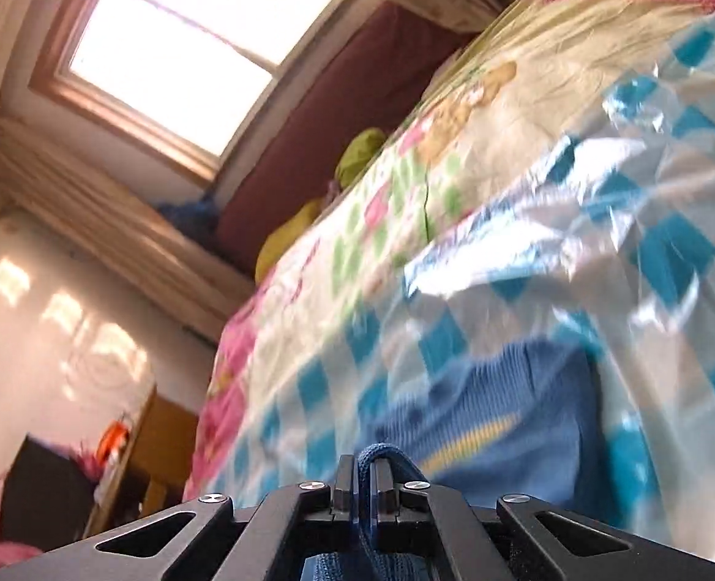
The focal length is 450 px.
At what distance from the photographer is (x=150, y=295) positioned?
8.050ft

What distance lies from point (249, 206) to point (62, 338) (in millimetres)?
1215

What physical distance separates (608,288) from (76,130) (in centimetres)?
283.6

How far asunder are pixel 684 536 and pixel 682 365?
0.101m

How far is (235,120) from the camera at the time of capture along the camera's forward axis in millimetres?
2337

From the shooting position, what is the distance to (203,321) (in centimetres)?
250.2

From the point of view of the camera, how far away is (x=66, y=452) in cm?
153.3

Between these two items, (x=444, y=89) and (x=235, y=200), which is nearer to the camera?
(x=444, y=89)

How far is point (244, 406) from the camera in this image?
0.930 m

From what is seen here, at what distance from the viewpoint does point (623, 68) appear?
1.368 feet

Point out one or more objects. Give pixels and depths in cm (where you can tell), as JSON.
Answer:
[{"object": "checked sheet", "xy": [700, 207], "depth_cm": 24.4}, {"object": "window", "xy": [198, 48]}, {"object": "dark red headboard", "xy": [338, 114], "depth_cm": 199.8}]

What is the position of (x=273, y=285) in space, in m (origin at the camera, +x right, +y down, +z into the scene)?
(-0.232, -0.016, 1.265)

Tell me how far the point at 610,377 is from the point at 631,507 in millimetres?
92

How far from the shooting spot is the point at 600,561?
0.187 ft

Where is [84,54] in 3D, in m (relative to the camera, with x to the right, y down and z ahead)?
(-1.588, -1.455, 2.087)

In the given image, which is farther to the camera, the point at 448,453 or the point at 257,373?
the point at 257,373

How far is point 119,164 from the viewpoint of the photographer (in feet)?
7.724

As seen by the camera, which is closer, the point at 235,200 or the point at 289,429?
the point at 289,429
